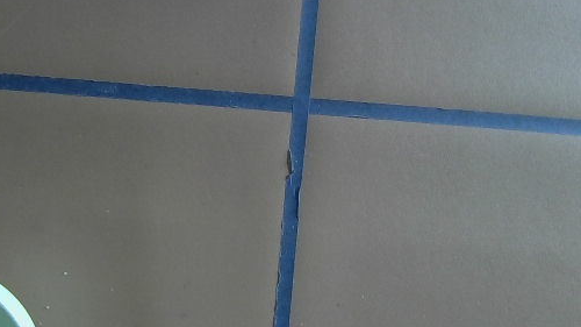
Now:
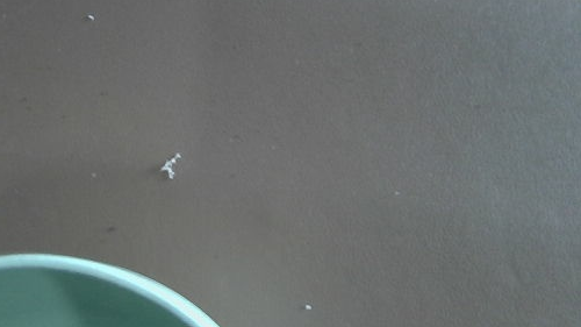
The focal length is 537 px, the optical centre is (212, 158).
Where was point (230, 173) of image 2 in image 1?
[19, 205]
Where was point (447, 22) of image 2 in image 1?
[129, 121]
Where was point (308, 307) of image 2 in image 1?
[65, 273]
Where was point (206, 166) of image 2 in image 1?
[6, 202]
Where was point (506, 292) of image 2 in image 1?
[163, 258]
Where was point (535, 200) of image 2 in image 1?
[175, 211]
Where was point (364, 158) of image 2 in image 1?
[90, 194]
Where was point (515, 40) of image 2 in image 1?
[163, 129]
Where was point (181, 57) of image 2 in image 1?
out of view
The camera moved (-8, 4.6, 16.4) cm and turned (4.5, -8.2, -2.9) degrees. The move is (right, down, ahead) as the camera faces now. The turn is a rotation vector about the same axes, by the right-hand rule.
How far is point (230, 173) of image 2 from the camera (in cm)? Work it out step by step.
Match in image 1: (19, 205)
Lens distortion: small
With the camera's turn undone = (19, 205) rotated by (-4.5, 8.2, 2.9) degrees = (98, 238)
Shift in x = 98 - 230 = -132 px
Pixels from centre = 98 - 212 = -114 px
Depth = (focal length * move right - pixels from centre * move ahead) / shift = (537 * (-8) - (-114) * 16.4) / (-132) = (-4296 - (-1869.6)) / (-132) = -2426.4 / (-132) = 18.4 cm
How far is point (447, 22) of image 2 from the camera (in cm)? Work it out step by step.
Match in image 1: (129, 121)
Lens distortion: small
With the camera's turn undone = (129, 121) rotated by (-4.5, 8.2, 2.9) degrees = (208, 161)
Shift in x = 208 - 447 = -239 px
Pixels from centre = 208 - 212 = -4 px
Depth = (focal length * move right - pixels from centre * move ahead) / shift = (537 * (-8) - (-4) * 16.4) / (-239) = (-4296 - (-65.6)) / (-239) = -4230.4 / (-239) = 17.7 cm
